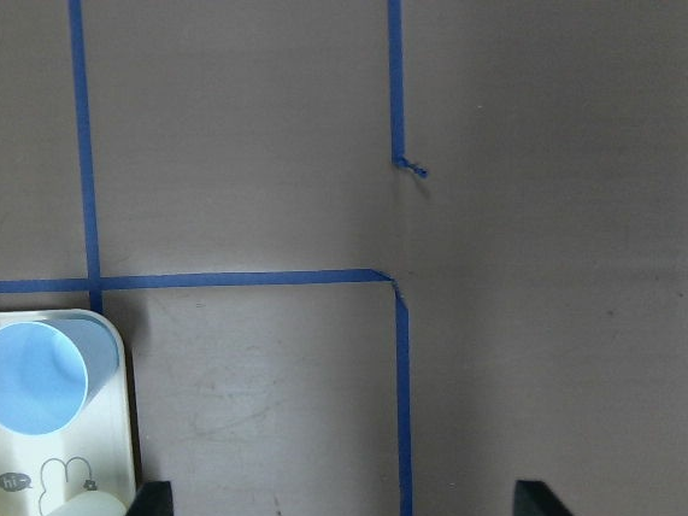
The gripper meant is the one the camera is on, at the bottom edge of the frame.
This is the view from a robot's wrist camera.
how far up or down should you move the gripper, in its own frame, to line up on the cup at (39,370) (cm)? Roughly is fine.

Go 3 centimeters down.

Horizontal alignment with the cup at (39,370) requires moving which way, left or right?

Left, that's it.

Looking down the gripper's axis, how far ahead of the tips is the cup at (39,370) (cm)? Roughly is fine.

Close to 26 centimeters.

